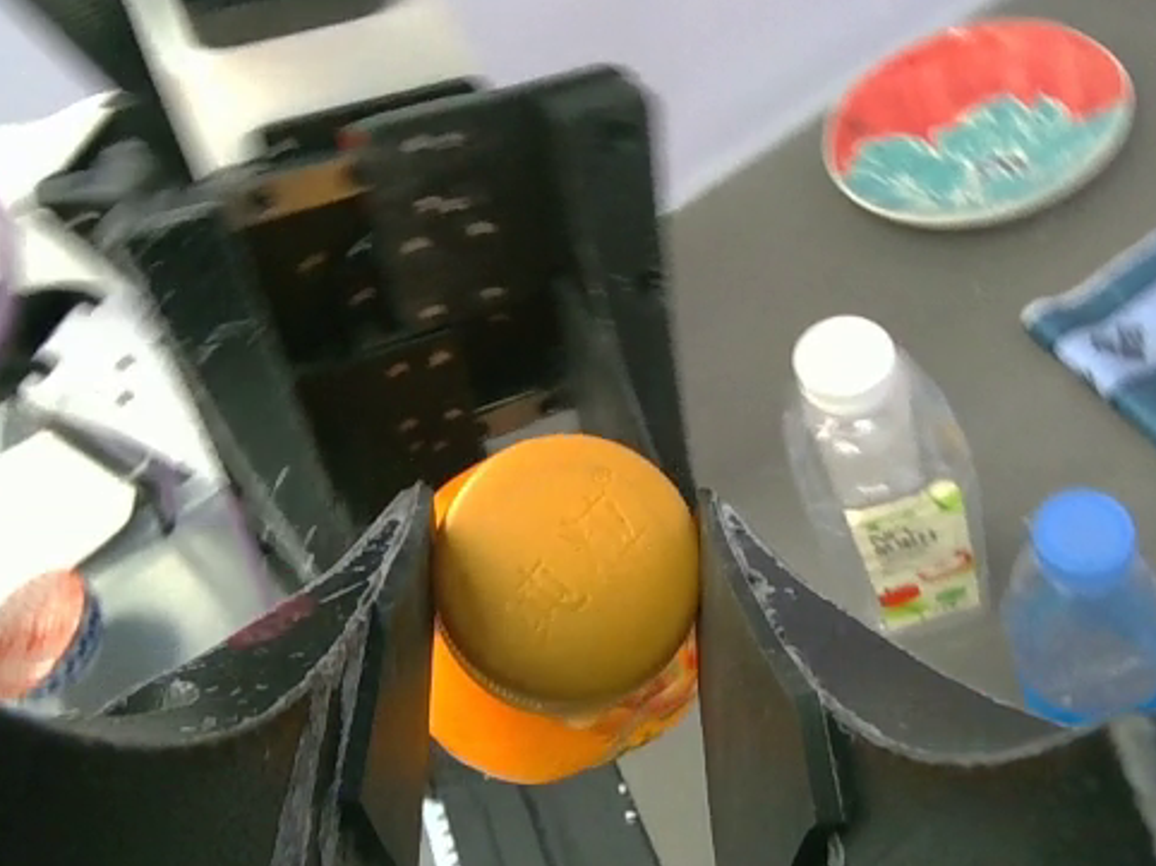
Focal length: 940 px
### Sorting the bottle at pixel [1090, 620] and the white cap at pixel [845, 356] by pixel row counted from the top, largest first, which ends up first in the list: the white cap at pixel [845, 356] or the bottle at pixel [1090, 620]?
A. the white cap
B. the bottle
B. the bottle

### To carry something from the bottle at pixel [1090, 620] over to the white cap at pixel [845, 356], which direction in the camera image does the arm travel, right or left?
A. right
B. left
B. left

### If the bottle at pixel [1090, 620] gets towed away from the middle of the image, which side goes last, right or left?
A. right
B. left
B. left

